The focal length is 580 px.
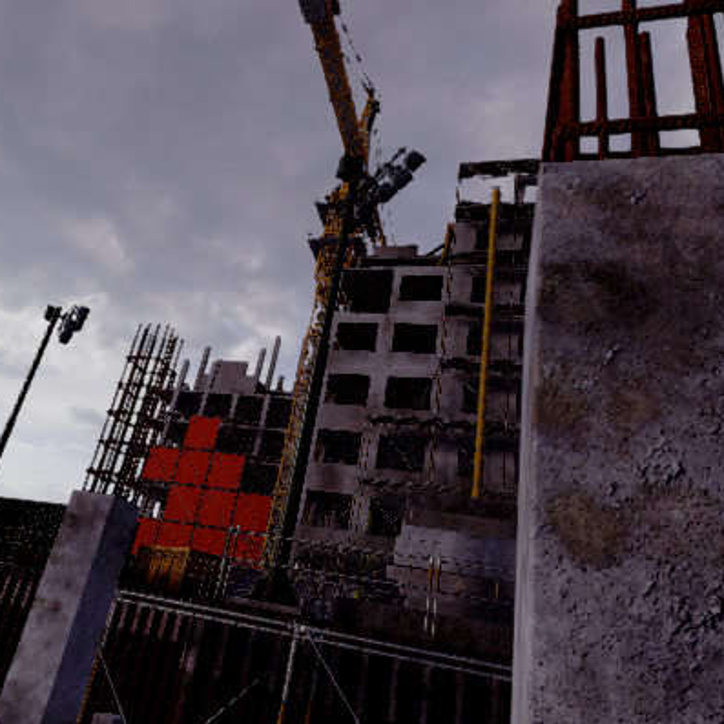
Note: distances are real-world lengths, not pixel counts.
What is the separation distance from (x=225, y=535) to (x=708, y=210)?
61.6 metres

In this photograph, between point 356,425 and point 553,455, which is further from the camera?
point 356,425

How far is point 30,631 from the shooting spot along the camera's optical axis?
6.17 meters

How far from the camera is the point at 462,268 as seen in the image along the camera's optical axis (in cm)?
4125

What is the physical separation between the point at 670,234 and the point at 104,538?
22.6ft

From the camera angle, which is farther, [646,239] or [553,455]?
[646,239]

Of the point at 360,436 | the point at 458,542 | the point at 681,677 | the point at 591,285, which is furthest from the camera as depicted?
the point at 360,436

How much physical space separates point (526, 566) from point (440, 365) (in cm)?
3542

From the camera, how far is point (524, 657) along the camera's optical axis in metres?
1.04

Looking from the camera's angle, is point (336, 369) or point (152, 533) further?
point (152, 533)

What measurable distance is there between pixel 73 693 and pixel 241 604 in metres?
4.32

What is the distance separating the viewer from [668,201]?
4.23 feet

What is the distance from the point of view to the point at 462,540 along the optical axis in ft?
43.7

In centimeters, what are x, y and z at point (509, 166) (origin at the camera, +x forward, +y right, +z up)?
(4323, 1041, 1400)

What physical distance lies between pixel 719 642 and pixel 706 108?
46.8 inches

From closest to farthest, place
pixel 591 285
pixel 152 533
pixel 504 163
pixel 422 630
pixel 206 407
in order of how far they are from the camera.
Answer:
pixel 591 285, pixel 422 630, pixel 504 163, pixel 152 533, pixel 206 407

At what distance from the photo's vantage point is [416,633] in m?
10.8

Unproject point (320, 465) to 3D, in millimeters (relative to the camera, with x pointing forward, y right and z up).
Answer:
(36489, -2766, -6560)

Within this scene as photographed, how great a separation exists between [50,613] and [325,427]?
103 ft

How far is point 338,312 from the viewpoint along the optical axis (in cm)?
4150

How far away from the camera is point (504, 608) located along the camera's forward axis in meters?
12.7

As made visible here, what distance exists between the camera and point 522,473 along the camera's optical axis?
4.89 feet

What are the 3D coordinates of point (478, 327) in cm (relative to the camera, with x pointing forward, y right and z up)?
(3893, 743, 222)
